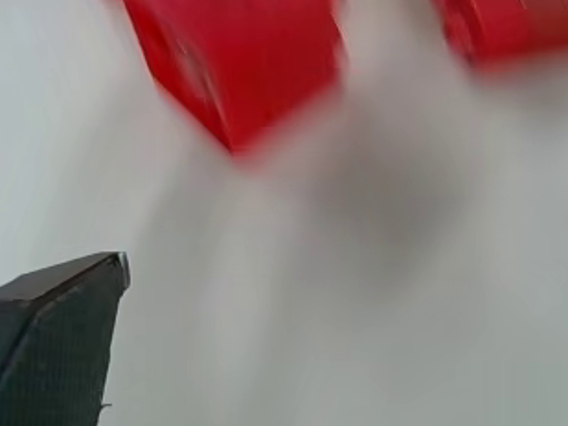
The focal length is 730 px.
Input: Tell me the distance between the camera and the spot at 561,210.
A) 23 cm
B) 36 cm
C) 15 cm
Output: C) 15 cm
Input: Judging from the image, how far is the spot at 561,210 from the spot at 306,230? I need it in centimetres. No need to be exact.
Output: 5 cm
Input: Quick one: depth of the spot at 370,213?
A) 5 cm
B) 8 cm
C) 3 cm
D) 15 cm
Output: D) 15 cm
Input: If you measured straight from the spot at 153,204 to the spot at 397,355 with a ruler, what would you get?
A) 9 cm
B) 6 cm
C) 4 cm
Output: B) 6 cm
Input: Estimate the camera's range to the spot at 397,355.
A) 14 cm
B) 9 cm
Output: A) 14 cm
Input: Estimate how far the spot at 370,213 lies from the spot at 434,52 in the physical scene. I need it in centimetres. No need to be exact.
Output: 5 cm
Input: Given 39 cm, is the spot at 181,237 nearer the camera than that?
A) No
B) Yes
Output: B) Yes
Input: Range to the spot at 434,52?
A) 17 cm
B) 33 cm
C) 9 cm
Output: A) 17 cm
